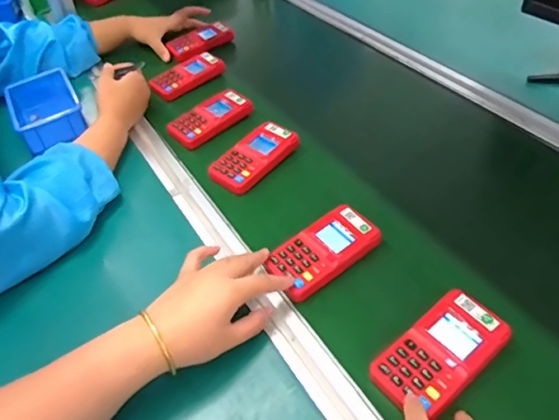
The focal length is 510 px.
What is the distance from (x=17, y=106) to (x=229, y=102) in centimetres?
34.6

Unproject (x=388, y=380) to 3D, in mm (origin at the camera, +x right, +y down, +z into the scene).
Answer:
(92, 142, 454)

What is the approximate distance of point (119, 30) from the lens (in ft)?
2.850

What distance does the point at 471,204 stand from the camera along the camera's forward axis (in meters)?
0.852

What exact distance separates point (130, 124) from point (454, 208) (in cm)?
55.0

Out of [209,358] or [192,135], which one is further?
[192,135]

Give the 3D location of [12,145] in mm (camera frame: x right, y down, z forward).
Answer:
(-438, -106, 804)

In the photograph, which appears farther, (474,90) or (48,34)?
(48,34)

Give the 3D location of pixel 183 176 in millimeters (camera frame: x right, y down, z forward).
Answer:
(-128, -46, 665)

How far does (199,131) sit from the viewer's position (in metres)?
0.708

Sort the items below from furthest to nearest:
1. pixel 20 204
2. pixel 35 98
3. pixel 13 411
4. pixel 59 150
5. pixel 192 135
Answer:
pixel 35 98
pixel 192 135
pixel 59 150
pixel 20 204
pixel 13 411

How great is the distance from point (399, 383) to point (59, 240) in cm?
37.8

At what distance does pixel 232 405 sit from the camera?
44.9 cm

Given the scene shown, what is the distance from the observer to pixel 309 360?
486 mm

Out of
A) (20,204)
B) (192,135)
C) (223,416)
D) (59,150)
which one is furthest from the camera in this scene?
(192,135)

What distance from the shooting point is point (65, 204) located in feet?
1.847

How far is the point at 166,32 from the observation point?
34.91 inches

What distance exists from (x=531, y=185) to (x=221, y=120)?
472mm

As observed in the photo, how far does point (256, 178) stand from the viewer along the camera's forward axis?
25.34 inches

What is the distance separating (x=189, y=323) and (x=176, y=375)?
1.83 inches

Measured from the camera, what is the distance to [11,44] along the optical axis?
2.564 feet

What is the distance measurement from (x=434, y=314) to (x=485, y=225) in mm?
386
